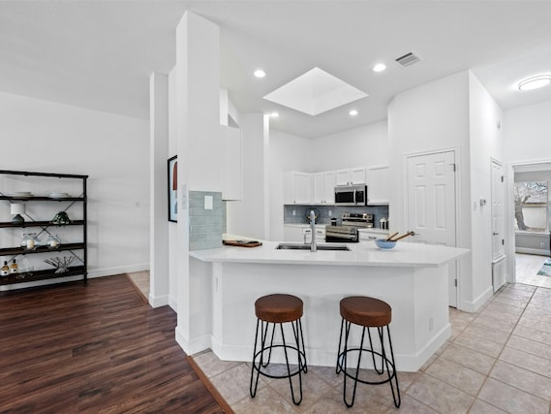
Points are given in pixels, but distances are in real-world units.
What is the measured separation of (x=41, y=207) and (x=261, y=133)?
12.7 feet

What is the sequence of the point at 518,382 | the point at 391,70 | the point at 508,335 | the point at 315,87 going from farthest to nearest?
the point at 315,87 → the point at 391,70 → the point at 508,335 → the point at 518,382

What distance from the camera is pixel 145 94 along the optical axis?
415 centimetres

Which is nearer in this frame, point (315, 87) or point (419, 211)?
point (419, 211)

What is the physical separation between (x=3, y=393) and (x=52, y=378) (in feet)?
0.87

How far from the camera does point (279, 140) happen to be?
5918 mm

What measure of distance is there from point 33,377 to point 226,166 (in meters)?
2.33

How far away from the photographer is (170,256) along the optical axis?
10.6ft

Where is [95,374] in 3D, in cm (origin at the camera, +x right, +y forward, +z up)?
(-141, 213, -131)

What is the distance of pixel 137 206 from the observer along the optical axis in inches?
209

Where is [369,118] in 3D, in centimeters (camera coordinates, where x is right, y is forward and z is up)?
(185, 510, 173)

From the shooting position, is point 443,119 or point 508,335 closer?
point 508,335

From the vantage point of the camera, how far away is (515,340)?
2490 mm

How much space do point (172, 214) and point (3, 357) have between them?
187cm

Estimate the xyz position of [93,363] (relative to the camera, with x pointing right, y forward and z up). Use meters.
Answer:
(-1.53, 2.28, -1.31)

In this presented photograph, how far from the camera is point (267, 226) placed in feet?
16.1

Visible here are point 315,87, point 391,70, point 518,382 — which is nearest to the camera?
point 518,382

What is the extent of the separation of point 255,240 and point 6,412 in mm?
2159

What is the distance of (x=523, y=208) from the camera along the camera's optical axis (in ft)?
23.9

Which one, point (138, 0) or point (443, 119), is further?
point (443, 119)

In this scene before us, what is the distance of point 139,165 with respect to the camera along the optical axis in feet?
17.4

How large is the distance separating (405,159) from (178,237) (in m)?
3.22

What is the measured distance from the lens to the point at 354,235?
4.53 meters
